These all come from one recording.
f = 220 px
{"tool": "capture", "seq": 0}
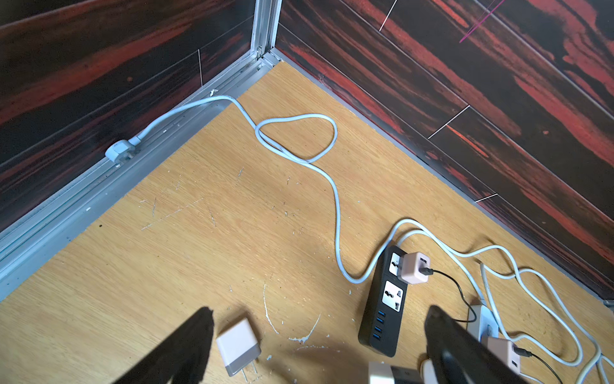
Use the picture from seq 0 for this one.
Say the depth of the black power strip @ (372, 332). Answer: approximately 318 millimetres
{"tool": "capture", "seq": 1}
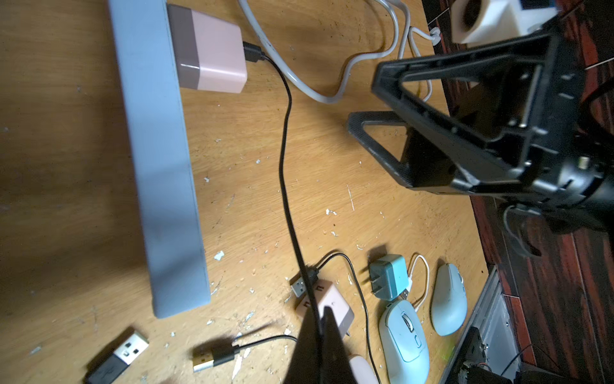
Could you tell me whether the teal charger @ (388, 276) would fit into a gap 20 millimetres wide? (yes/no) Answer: no
